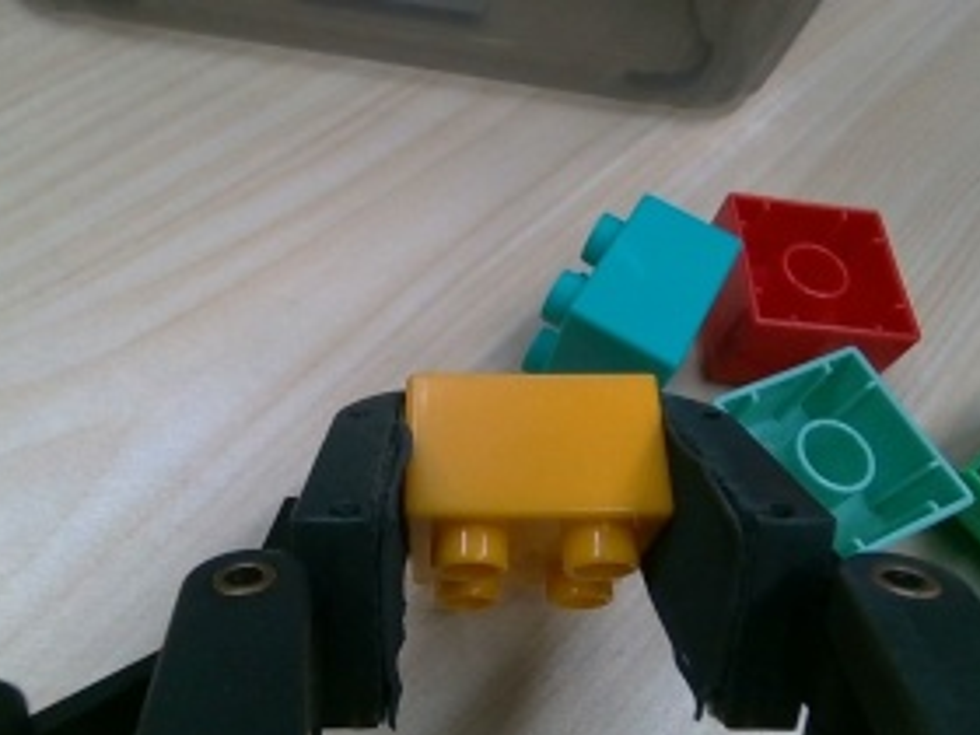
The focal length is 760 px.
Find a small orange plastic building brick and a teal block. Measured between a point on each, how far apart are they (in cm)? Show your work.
Small orange plastic building brick: at (537, 474), depth ~ 8.9 cm
Teal block: at (820, 411), depth ~ 13.9 cm
Difference in the image plane ~ 5.7 cm
Depth difference = 13.9 - 8.9 = 5.0 cm
Distance = sqrt(difference in the image plane**2 + depth difference**2) = sqrt(5.7**2 + 5.0**2) = 7.6 cm
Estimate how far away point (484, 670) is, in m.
0.12
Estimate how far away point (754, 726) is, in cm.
7.8
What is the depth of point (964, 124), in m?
0.21
